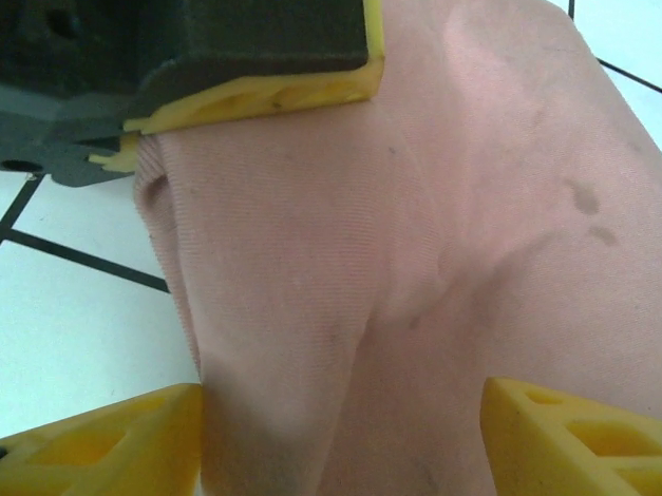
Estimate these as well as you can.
Query: Camera-to-spot at pixel (x=535, y=474) range? Answer in a sentence.
Result: The spot at pixel (x=535, y=474) appears at a camera distance of 0.069 metres.
Query: What is the distance between the camera and the spot at pixel (x=19, y=358)? Answer in a sentence.
Result: The estimated depth of the spot at pixel (x=19, y=358) from the camera is 0.120 metres.
Query: What is the Euclidean distance between the spot at pixel (x=484, y=312) and the spot at pixel (x=435, y=390)? Answer in a sentence.
Result: Taking depth into account, the spot at pixel (x=484, y=312) and the spot at pixel (x=435, y=390) are 0.033 metres apart.
Query: Compute the depth of the spot at pixel (x=41, y=308) in camera coordinates. Answer in a sentence.
Result: Looking through the camera, the spot at pixel (x=41, y=308) is about 0.125 metres away.
Query: How much more depth does the spot at pixel (x=461, y=484) have than the spot at pixel (x=565, y=460)? Answer in a sentence.
Result: How much farther the spot at pixel (x=461, y=484) is than the spot at pixel (x=565, y=460) from the camera: 0.064 metres.
